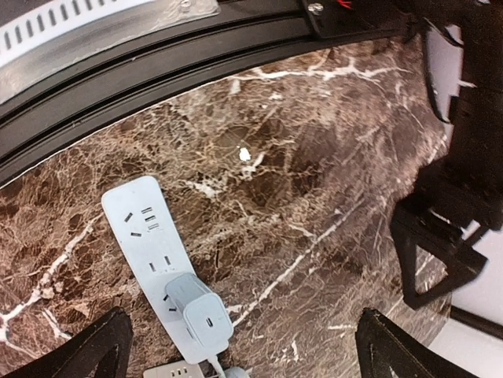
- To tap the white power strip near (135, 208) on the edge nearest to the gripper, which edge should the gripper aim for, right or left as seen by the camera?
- right
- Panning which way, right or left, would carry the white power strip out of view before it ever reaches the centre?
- right
